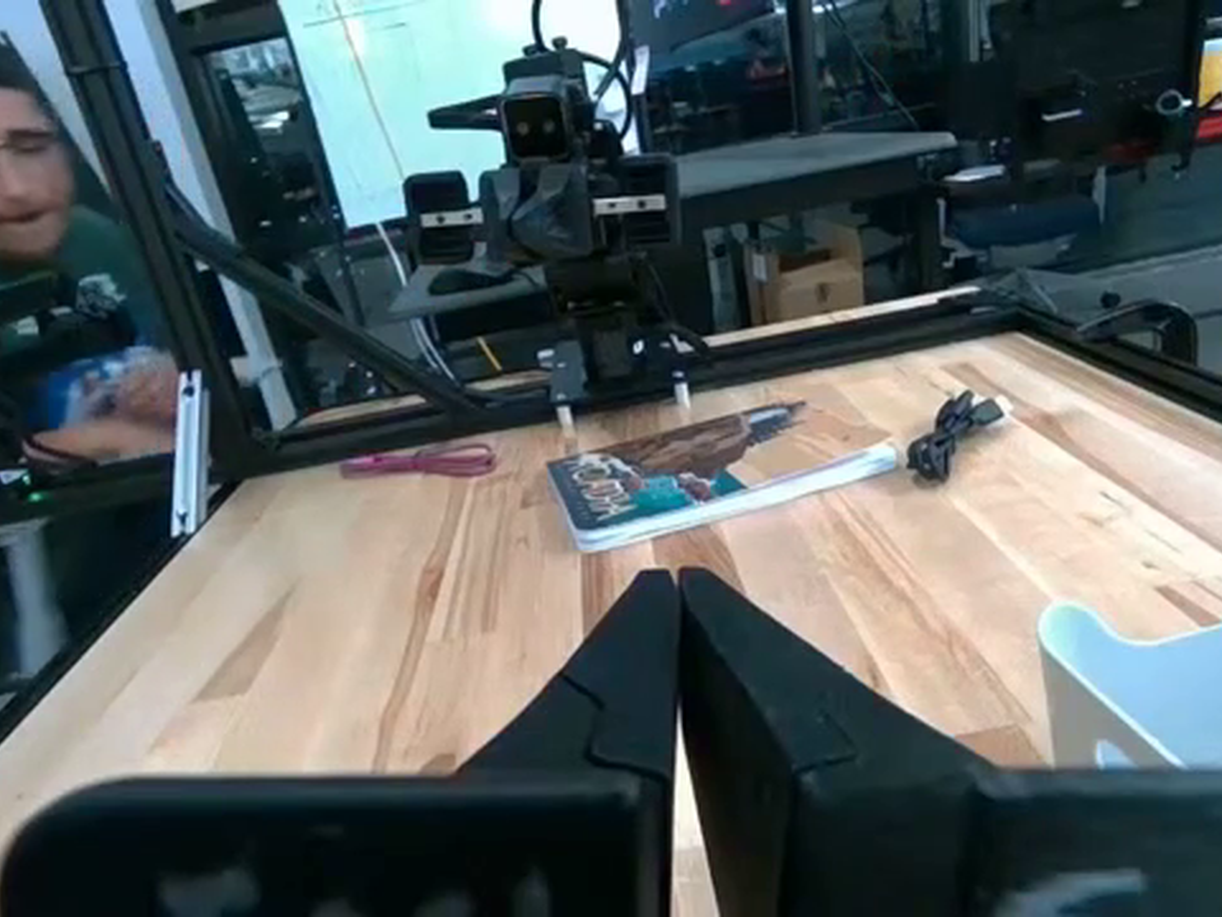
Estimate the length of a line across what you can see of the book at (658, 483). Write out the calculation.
Real span ≈ 19.3 cm
Edges: (565, 508), (831, 439)
Span in the image = √((831 − 565)² + (508 − 439)²) = 275 px
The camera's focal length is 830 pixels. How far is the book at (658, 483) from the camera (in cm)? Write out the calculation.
Depth = focal length × real span ÷ span in the image = 830 × 19.3 ÷ 275 = 58.3 cm
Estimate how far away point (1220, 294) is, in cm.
316.6
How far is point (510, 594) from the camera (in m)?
0.48
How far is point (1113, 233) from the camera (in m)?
3.50
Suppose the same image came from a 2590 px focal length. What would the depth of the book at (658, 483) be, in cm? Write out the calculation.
Depth = focal length × real span ÷ span in the image = 2590 × 19.3 ÷ 275 = 181.8 cm
